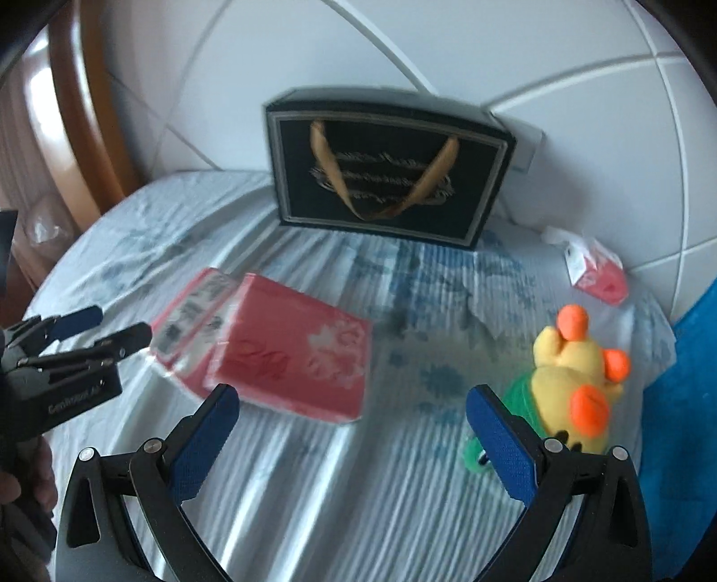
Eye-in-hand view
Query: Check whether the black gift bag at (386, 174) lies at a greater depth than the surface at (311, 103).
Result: Yes.
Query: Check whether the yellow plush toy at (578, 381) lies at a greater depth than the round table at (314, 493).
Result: No.
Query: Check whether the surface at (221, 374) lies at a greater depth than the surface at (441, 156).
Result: No.
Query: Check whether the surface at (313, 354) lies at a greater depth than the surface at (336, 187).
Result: No.
